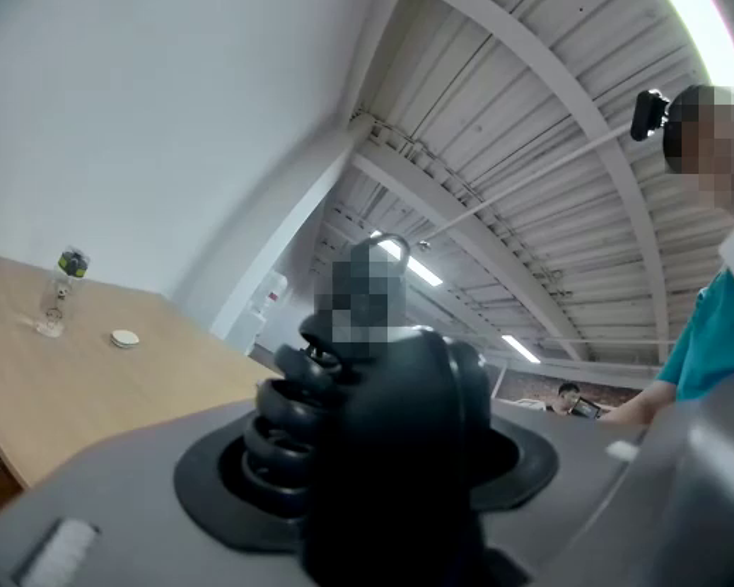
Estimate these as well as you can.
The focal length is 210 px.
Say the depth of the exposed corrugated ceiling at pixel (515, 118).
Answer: 1.09 m
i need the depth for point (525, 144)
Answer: 1.21 m
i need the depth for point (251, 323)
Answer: 1.83 m
